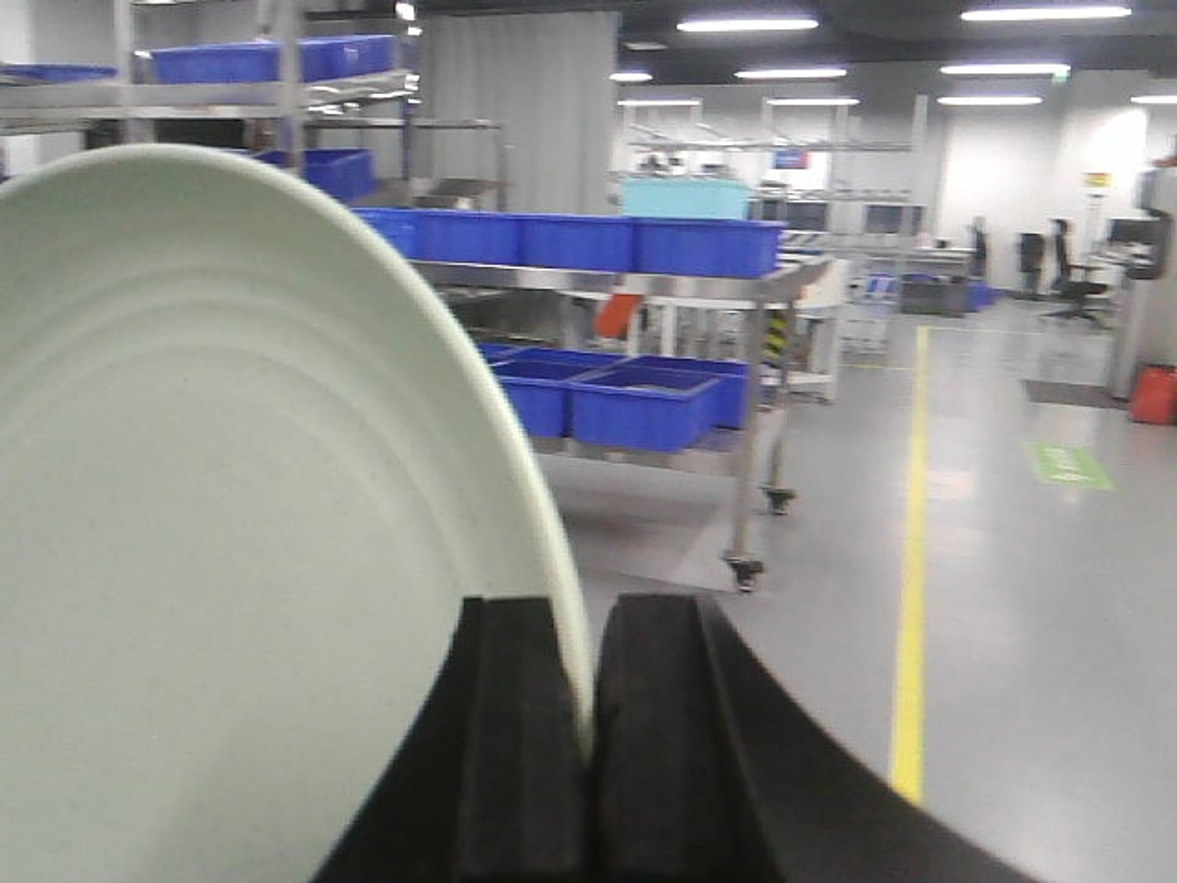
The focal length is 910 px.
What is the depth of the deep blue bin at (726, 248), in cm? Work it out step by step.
Real size ≈ 37.5 cm
Edges: (636, 246), (776, 250)
Apparent size = √((776 - 636)² + (250 - 246)²) = 140 px
Distance from the camera = focal length × real size / apparent size = 910 × 37.5 / 140 = 243.8 cm
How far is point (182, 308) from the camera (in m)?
0.183
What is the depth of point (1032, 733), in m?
1.875
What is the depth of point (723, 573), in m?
2.564
